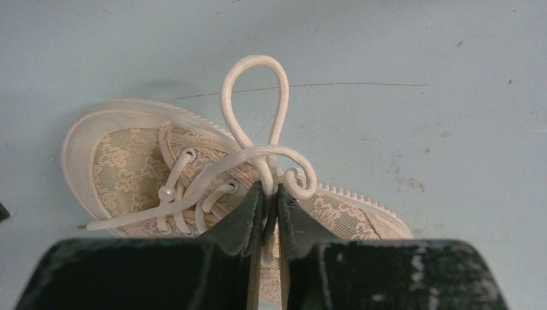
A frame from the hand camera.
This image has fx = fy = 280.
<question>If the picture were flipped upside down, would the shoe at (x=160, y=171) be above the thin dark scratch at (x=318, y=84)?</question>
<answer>Yes.</answer>
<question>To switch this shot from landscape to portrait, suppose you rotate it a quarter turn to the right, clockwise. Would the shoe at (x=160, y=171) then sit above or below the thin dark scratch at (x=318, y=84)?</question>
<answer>Above.</answer>
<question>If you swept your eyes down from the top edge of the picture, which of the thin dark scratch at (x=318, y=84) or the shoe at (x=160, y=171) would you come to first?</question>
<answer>The thin dark scratch.</answer>
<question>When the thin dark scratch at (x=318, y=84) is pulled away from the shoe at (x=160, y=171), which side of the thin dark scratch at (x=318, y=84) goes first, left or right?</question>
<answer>Right.</answer>
